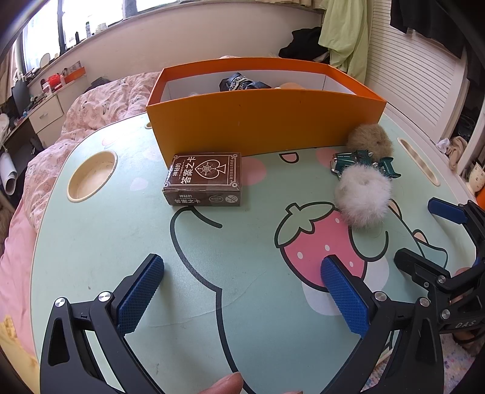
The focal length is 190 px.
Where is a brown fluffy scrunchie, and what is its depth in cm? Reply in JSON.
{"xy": [368, 139], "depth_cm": 14.3}
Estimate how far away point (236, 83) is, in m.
0.17
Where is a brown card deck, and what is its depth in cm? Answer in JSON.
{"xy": [205, 179], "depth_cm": 12.7}
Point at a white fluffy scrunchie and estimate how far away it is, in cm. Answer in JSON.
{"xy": [362, 198], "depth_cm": 11.1}
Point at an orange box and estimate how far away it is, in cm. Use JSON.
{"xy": [267, 121], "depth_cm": 13.9}
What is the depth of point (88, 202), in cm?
14.1
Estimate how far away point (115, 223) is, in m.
0.13
